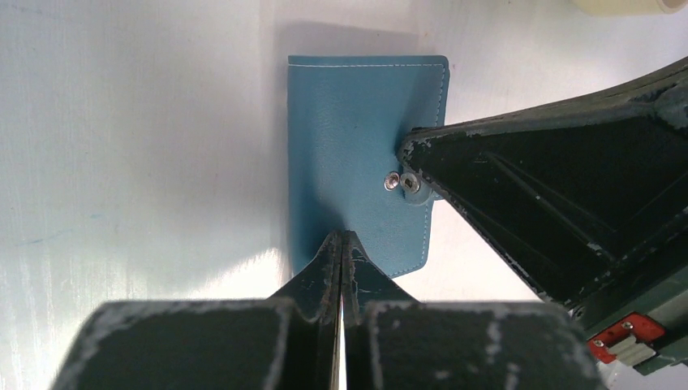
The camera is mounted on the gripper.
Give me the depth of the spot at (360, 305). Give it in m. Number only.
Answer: 0.075
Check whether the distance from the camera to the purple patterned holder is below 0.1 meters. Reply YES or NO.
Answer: not in frame
